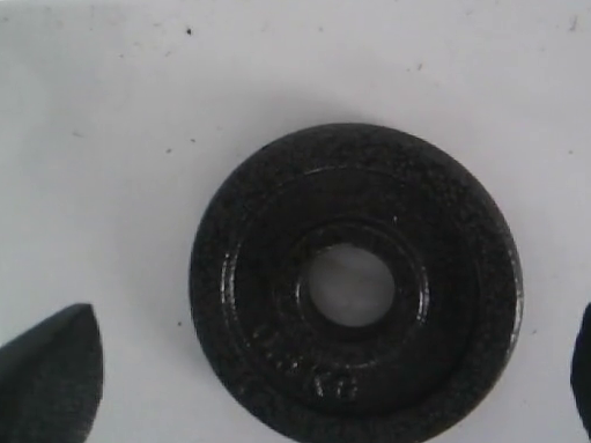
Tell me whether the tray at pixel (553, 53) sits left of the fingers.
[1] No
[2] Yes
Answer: [1] No
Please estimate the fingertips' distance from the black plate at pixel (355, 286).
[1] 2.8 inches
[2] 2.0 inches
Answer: [2] 2.0 inches
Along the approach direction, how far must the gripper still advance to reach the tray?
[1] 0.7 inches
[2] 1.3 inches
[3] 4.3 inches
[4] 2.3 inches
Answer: [4] 2.3 inches
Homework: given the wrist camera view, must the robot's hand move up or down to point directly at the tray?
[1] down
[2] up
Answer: [2] up
